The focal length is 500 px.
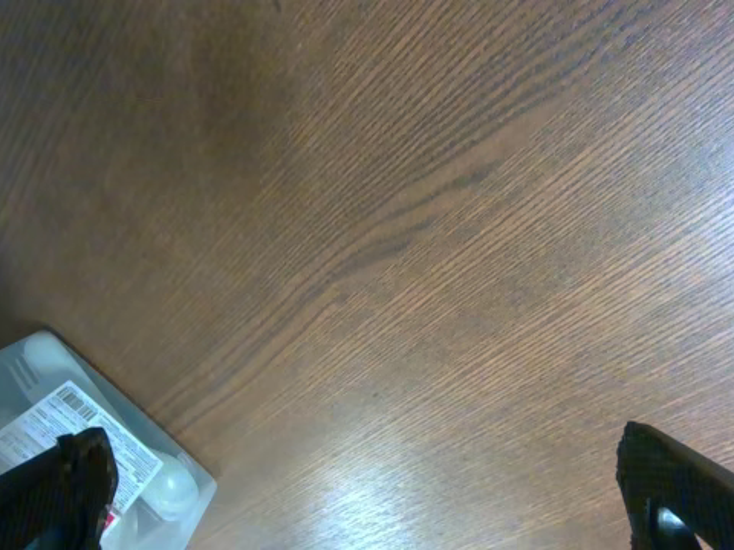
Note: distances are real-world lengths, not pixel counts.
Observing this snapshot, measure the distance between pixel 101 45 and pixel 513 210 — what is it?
0.222 m

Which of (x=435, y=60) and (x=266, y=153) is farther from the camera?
(x=266, y=153)

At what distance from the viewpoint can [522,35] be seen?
203 millimetres

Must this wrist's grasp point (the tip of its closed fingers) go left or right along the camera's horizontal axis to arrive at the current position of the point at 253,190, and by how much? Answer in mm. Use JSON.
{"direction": "left", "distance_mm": 57}

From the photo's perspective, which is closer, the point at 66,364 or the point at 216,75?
the point at 216,75

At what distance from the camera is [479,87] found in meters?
0.214

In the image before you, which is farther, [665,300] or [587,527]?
[587,527]

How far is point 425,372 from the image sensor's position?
0.899 ft

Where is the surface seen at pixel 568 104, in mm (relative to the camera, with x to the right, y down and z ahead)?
(84, -71, 208)

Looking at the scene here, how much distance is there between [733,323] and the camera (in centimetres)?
22.6

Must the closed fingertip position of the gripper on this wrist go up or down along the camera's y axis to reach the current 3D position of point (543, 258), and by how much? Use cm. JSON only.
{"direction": "up", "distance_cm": 4.2}

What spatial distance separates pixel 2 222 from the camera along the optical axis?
30.8cm

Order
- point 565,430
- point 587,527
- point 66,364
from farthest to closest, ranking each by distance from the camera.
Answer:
point 66,364 → point 587,527 → point 565,430

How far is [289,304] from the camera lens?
0.279m

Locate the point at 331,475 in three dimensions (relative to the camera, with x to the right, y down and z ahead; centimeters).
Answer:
(-2.3, 13.1, 32.2)

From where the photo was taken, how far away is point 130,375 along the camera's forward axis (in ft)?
1.084

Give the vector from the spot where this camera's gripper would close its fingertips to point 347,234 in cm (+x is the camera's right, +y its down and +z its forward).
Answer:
(-0.7, -5.5, 15.9)

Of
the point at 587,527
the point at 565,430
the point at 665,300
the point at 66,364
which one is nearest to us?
the point at 665,300

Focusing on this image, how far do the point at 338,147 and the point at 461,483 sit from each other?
0.683ft

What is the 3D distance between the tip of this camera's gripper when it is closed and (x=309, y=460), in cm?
24.4

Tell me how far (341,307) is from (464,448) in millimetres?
109

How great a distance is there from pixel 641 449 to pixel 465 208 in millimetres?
160

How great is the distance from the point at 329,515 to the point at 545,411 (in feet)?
0.547

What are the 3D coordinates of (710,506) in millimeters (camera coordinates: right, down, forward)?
(48, 33, 71)

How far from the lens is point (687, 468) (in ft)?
0.247

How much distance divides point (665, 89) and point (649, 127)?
0.050ft

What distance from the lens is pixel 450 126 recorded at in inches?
8.77
